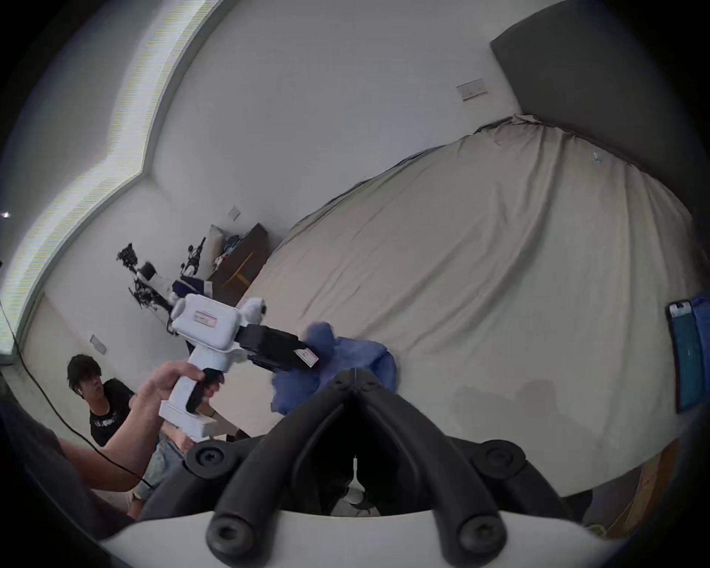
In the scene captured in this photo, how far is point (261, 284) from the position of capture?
1168 millimetres

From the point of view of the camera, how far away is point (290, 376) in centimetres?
27.8

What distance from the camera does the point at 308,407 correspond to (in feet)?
0.244

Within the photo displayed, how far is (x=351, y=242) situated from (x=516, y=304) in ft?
1.969

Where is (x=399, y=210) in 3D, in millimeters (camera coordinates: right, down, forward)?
(161, -267, 720)

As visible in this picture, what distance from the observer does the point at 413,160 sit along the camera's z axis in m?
1.082

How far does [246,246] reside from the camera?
1.710m

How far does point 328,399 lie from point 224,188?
2.201 meters

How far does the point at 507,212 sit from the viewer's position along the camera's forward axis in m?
0.383

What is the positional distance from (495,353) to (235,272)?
1.797 m

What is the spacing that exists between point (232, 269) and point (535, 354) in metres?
1.872

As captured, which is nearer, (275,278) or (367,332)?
(367,332)

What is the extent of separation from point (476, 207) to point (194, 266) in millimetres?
1858

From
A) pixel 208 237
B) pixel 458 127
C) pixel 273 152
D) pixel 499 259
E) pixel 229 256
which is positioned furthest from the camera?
pixel 208 237

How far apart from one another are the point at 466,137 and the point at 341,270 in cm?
110.9

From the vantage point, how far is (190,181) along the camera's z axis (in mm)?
1602

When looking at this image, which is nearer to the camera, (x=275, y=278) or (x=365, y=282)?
(x=365, y=282)

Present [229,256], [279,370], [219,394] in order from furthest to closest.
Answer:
[229,256] > [219,394] > [279,370]

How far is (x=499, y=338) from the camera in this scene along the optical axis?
243mm

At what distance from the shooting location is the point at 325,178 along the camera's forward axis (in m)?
1.408

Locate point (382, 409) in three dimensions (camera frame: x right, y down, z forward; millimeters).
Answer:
(11, 48, 72)

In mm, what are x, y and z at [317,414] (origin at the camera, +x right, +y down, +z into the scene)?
(-15, 50, 70)

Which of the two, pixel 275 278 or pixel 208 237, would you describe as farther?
pixel 208 237
